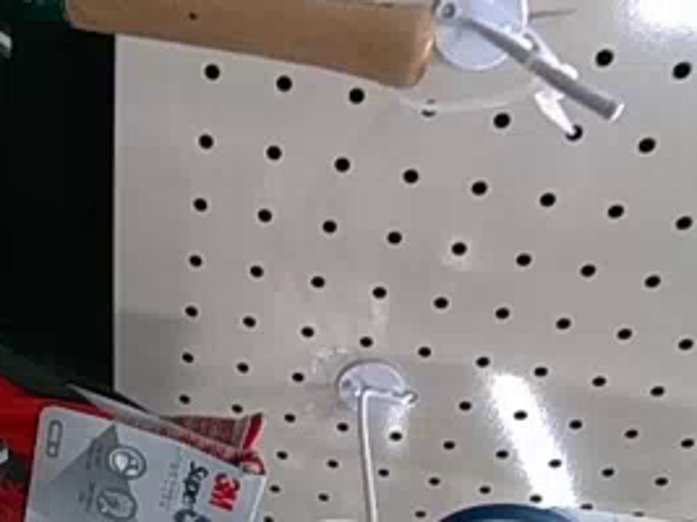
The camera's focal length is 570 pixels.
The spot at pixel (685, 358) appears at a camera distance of 28.9 cm.
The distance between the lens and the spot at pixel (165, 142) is 23.0 cm.
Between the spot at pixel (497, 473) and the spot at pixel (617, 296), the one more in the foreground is the spot at pixel (617, 296).
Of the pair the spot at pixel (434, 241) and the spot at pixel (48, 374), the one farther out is the spot at pixel (434, 241).
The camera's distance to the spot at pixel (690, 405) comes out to 30.3 cm.
